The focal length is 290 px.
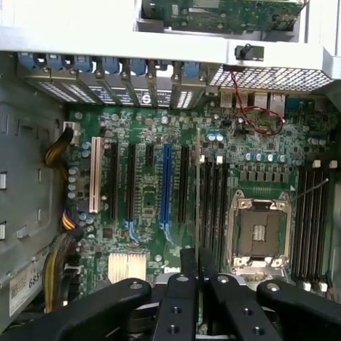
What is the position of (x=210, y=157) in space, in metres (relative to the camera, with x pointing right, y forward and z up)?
(0.046, 0.332, 0.015)

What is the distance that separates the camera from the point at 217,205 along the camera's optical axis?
342 mm

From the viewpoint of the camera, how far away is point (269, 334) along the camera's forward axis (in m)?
0.072

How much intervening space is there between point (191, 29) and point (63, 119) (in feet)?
0.604

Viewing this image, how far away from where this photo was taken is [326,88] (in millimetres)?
254

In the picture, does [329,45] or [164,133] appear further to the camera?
[329,45]

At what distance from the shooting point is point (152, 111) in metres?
0.339

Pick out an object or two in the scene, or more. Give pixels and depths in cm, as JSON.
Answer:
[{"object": "CPU socket", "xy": [260, 230], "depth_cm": 34.8}]

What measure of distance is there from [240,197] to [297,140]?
0.324 feet

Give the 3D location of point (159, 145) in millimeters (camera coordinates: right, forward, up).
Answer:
(-13, 340, 30)

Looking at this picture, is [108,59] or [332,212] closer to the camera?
[108,59]

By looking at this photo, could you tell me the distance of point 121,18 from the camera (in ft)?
1.147

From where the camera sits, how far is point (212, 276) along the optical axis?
0.370 feet

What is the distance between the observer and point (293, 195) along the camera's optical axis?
34.8 centimetres

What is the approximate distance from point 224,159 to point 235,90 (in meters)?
0.078

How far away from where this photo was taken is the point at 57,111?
318 mm

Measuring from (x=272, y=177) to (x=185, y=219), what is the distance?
115 mm

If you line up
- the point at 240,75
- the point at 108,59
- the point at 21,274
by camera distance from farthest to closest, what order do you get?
the point at 21,274 → the point at 240,75 → the point at 108,59
